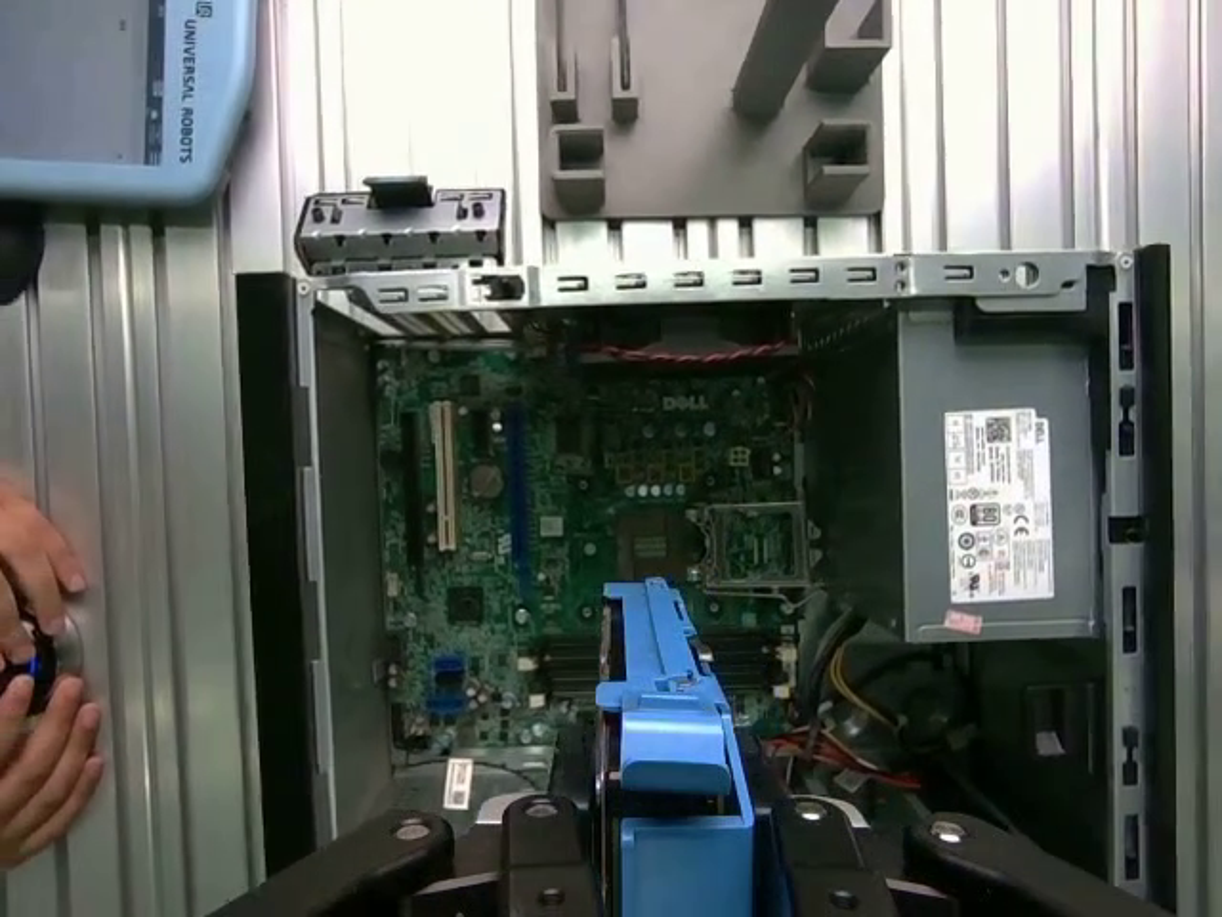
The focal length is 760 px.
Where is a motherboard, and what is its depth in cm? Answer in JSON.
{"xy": [545, 478], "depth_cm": 44.4}
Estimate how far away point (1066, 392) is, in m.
0.303
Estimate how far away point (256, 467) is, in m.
0.288
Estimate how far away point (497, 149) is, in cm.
45.9
